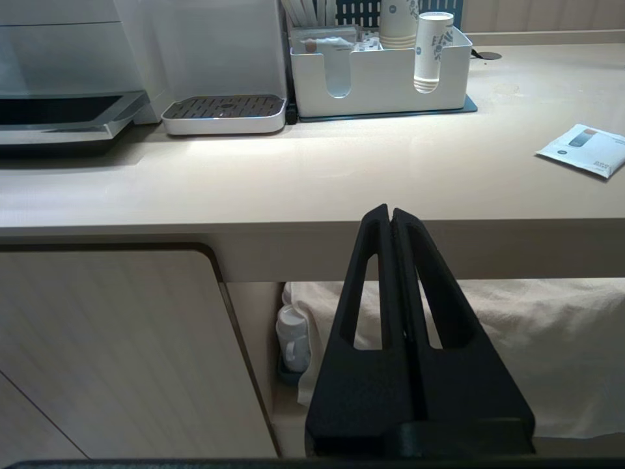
| distance from camera to the point at (146, 277) | 555 mm |
| 3D dist the point at (208, 28) to the point at (388, 134) | 318 mm |
| distance from camera to the point at (208, 28) | 672 mm |
| which nearer the point at (603, 251) or the point at (13, 333) | the point at (603, 251) |
| the point at (511, 65) z distance from camera | 847 mm |
| the point at (350, 230) depth | 488 mm |
| the point at (388, 134) depth from viewpoint | 640 mm |
